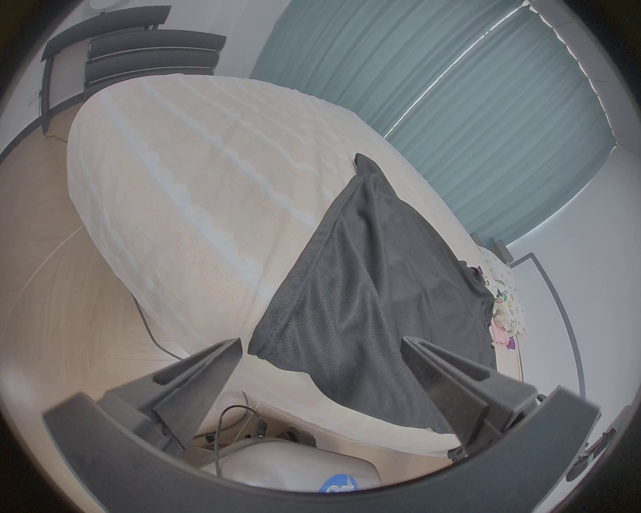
Between pixel column 461, row 181 and pixel column 198, row 227, the one more in the foreground is pixel column 198, row 227.
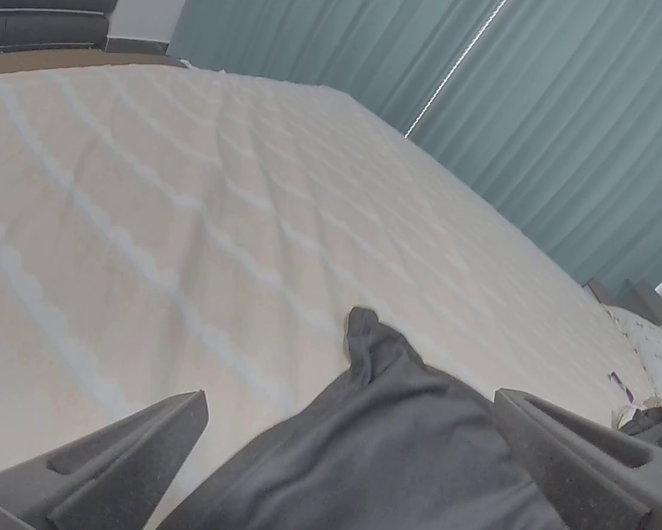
Between pixel column 490, row 144 and pixel column 248, row 319, the one more in the foreground is pixel column 248, row 319.
